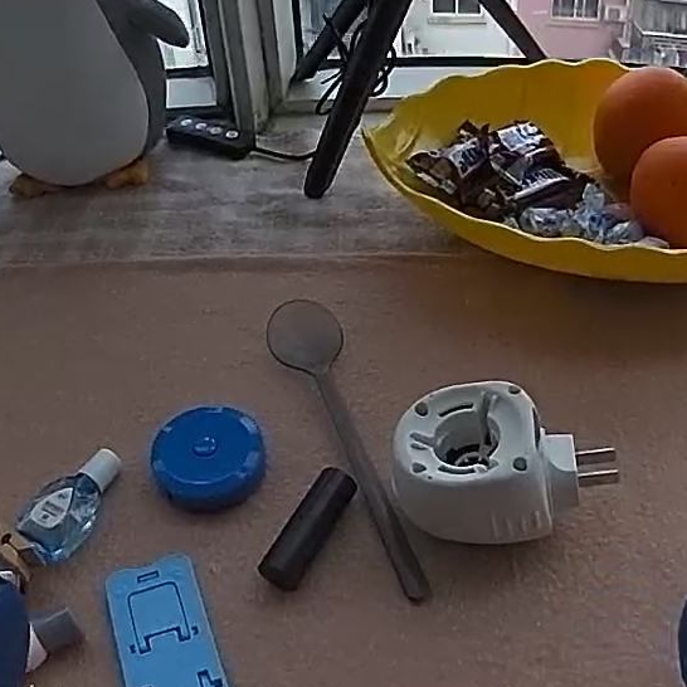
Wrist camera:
1. Of the small blue bottle at (64, 511) or the black cylinder at (306, 545), which one would someone be wrong to call the one on the left in this photo?
The black cylinder
2. After rotating the photo 90 degrees clockwise, is the black cylinder at (306, 545) higher or lower than the small blue bottle at (64, 511)?
Lower
